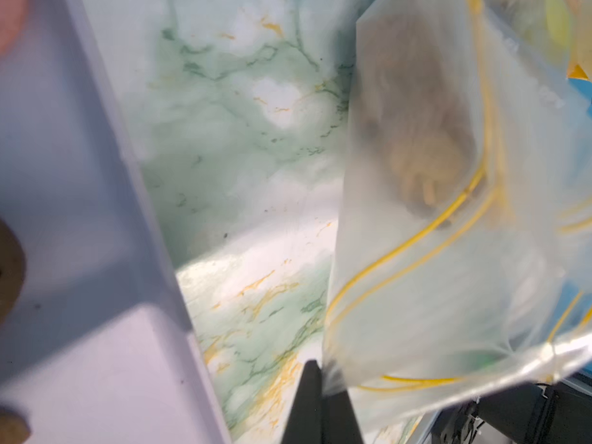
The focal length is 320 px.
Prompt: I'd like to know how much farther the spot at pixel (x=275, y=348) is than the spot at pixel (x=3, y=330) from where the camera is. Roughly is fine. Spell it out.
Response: three inches

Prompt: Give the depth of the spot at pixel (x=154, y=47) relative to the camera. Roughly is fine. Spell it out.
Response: three inches

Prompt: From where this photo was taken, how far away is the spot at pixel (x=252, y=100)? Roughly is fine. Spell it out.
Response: four inches

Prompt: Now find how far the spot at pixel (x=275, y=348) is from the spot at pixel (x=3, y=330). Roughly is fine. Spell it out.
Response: four inches

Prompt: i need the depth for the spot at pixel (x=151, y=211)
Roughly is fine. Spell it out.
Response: four inches

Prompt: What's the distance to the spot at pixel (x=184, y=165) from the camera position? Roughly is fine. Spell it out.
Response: four inches

